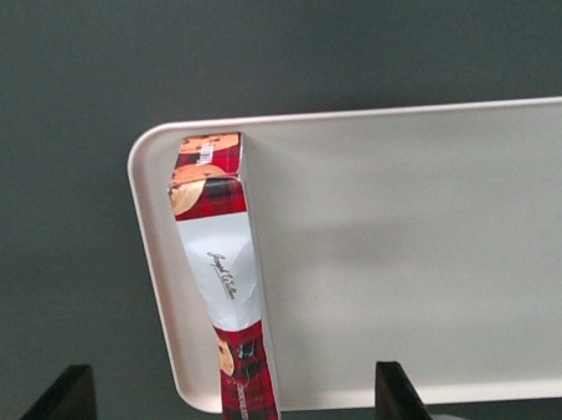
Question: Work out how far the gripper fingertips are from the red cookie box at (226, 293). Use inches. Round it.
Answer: 4 inches

